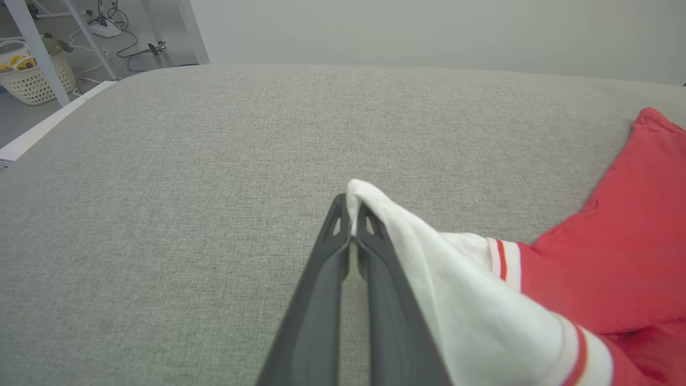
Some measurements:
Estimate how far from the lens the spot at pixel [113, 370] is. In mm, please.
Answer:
Approximately 127 mm.
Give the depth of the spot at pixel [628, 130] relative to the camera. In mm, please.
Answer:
Approximately 264 mm.
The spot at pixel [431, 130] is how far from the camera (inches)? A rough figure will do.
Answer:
Approximately 10 in.
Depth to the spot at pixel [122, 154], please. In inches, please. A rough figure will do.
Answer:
Approximately 9 in.
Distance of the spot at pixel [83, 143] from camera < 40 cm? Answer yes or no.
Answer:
Yes.
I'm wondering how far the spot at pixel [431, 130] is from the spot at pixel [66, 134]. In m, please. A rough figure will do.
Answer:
Approximately 0.38 m.
